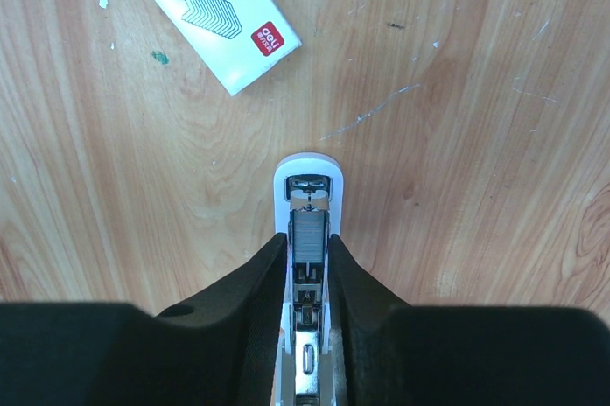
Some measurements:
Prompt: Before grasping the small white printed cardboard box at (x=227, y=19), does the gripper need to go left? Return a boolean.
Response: True

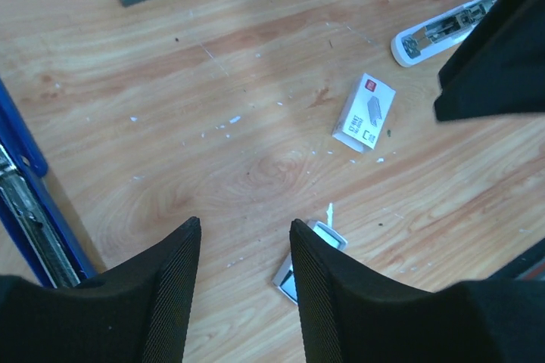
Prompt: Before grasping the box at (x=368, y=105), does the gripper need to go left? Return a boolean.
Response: False

